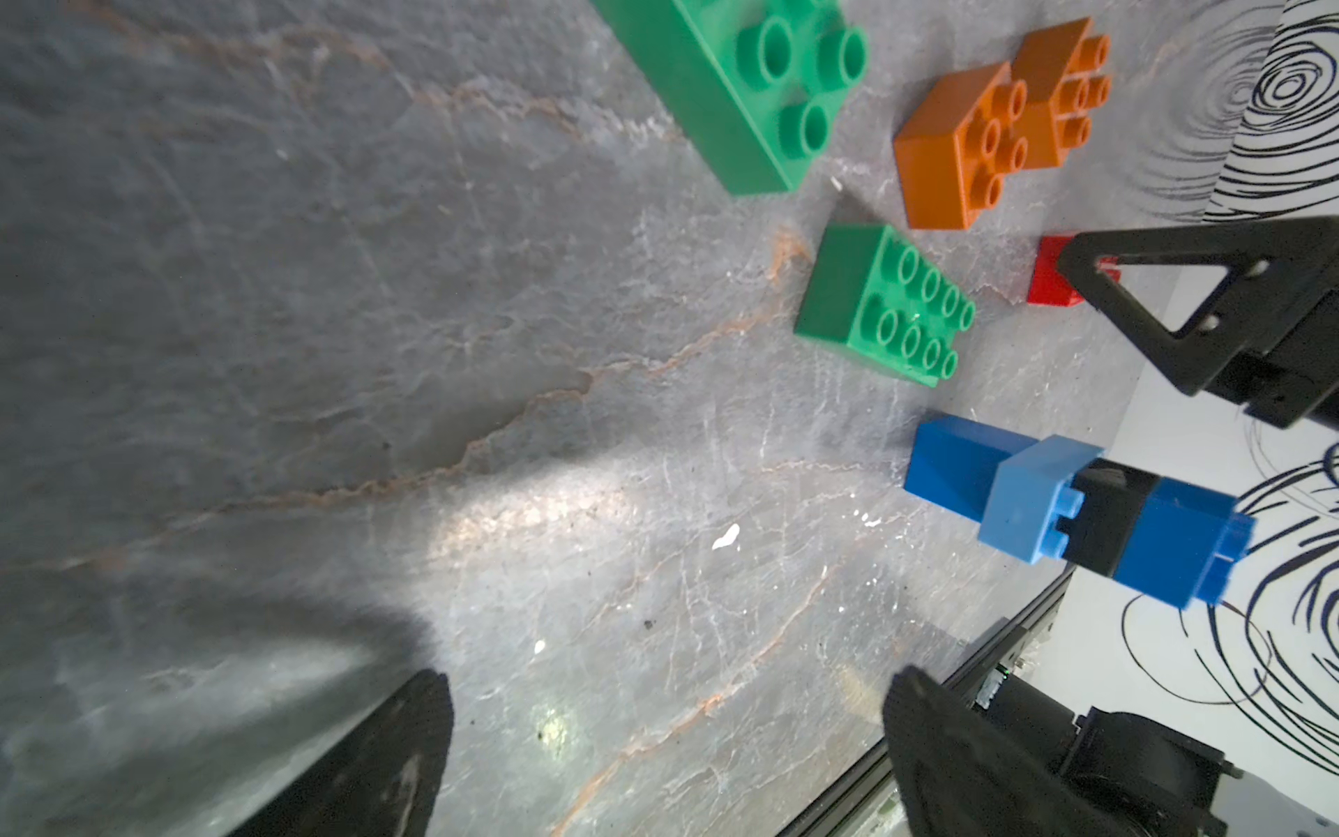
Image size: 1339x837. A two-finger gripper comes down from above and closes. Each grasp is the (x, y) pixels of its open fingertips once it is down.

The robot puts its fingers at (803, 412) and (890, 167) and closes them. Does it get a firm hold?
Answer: Yes

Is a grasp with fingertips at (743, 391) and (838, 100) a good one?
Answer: No

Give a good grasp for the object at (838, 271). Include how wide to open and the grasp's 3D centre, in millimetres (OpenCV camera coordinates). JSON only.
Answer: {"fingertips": [[846, 396], [904, 225]], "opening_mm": 54, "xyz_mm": [70, -34, 155]}

